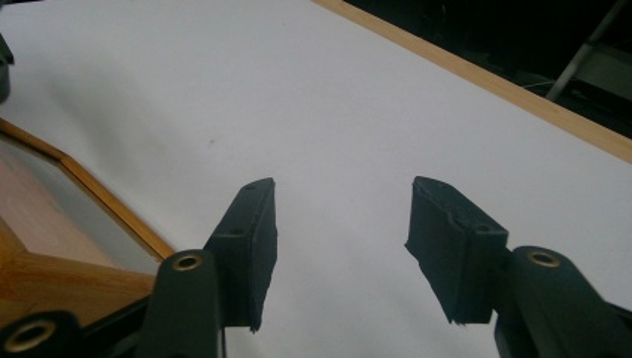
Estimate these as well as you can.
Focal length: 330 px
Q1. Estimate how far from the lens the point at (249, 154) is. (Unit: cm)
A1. 26.8 centimeters

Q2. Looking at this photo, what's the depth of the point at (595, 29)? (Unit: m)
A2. 1.153 meters

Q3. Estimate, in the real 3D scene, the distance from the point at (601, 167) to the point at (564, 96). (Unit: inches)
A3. 52.8 inches

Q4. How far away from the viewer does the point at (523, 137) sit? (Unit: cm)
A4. 33.0 centimeters

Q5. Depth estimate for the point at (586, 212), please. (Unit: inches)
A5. 10.5 inches

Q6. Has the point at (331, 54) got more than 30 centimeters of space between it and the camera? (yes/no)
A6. yes

